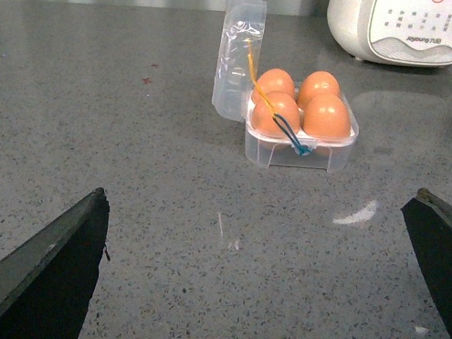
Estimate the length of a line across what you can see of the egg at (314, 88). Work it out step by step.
Physical size ≈ 3.7 cm
Opposite edges: (299, 94), (336, 80)
Apparent size = √((336 - 299)² + (94 - 80)²) = 40 px
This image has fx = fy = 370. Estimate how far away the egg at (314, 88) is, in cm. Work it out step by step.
Distance from the camera = focal length · physical size / apparent size = 370 · 3.7 / 40 = 34.2 cm
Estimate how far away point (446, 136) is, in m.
0.39
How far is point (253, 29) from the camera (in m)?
0.27
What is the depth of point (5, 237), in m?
0.25
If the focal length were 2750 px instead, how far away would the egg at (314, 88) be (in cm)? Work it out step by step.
Distance from the camera = focal length · physical size / apparent size = 2750 · 3.7 / 40 = 254.4 cm
